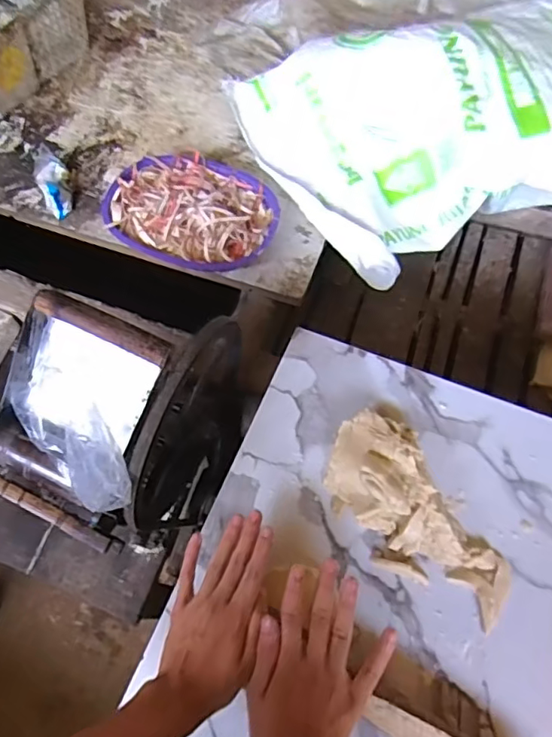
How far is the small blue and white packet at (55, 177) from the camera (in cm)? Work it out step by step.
Endpoints: (39, 147), (68, 214)
Actual size ≈ 14.0 cm
Apparent size = √((68 − 39)² + (214 − 147)²) = 73 px
Focal length ≈ 550 px
Distance = focal length × actual size / apparent size = 550 × 14.0 / 73 = 105.5 cm
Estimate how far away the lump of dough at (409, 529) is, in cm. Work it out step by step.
Endpoints: (341, 423), (490, 632)
Actual size ≈ 26.1 cm
Apparent size = √((490 − 341)² + (632 − 423)²) = 257 px
Distance = focal length × actual size / apparent size = 550 × 26.1 / 257 = 55.9 cm
